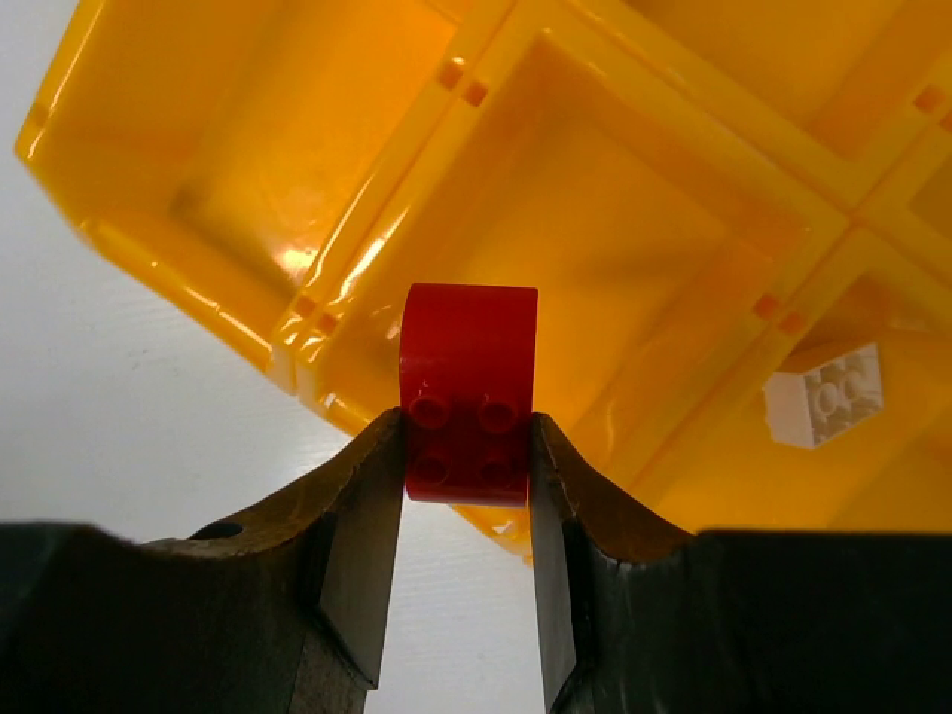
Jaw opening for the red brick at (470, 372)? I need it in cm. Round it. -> Approximately 3 cm
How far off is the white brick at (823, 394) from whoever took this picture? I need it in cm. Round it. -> Approximately 23 cm
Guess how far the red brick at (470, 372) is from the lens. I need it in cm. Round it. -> Approximately 14 cm
